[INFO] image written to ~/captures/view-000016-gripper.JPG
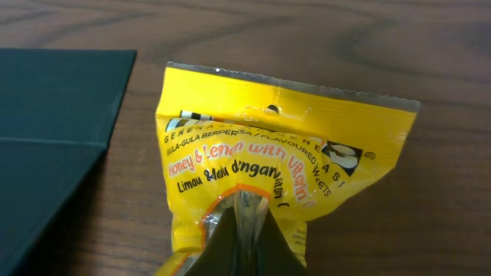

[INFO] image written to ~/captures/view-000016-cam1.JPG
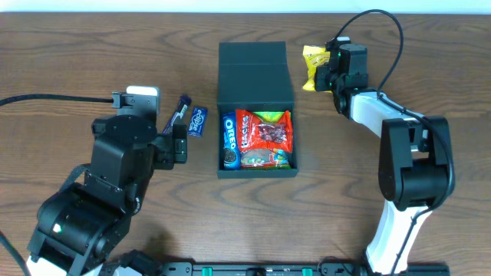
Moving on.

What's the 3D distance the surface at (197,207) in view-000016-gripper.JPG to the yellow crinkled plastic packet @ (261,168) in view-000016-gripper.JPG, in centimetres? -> 3.0 centimeters
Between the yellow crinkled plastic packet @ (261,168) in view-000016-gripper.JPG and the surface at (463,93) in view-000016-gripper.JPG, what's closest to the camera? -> the yellow crinkled plastic packet @ (261,168) in view-000016-gripper.JPG
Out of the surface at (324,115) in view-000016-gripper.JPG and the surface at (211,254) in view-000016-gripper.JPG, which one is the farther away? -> the surface at (324,115) in view-000016-gripper.JPG
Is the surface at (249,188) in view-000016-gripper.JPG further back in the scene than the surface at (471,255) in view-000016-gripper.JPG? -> no
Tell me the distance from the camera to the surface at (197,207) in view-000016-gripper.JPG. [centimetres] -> 9.8 centimeters
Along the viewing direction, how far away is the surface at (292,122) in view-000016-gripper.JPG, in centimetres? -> 10.5 centimeters
